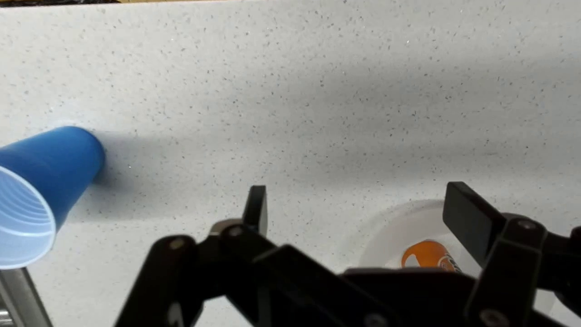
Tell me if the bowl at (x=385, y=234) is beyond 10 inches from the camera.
yes
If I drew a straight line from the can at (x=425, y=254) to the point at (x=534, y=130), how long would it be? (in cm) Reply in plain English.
The straight-line distance between the can at (x=425, y=254) and the point at (x=534, y=130) is 17.6 centimetres.
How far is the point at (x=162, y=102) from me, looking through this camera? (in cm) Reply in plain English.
The range from the camera to the point at (x=162, y=102) is 32.3 centimetres.
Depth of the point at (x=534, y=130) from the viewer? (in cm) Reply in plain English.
The estimated depth of the point at (x=534, y=130) from the camera is 35.0 centimetres.
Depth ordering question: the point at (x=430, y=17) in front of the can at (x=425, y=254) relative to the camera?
yes
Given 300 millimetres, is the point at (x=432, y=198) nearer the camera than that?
no
